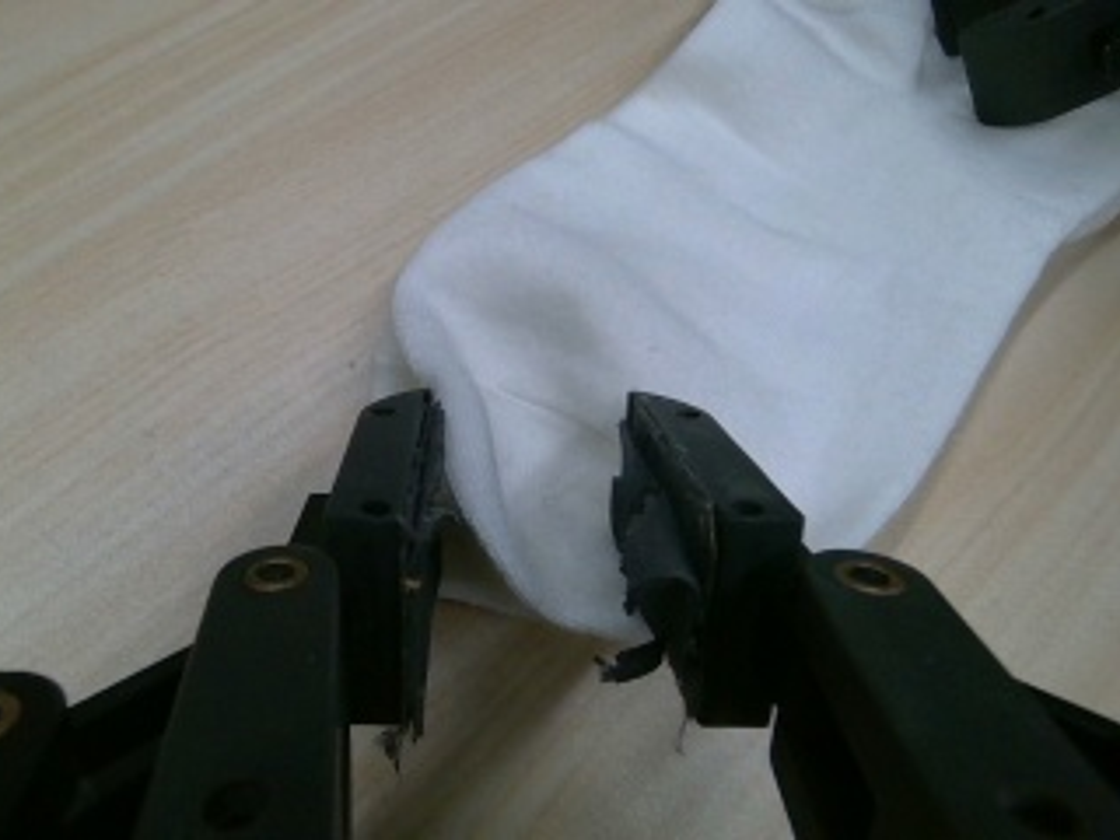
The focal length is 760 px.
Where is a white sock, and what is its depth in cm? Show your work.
Position in the image: (761, 253)
Endpoints: (638, 95), (930, 462)
Apparent size = √((930 - 638)² + (462 - 95)²) = 469 px
Actual size ≈ 8.8 cm
Distance from the camera = focal length · actual size / apparent size = 760 · 8.8 / 469 = 14.3 cm
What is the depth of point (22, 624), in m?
0.10
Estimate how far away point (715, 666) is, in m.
0.07
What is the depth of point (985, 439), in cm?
13.2
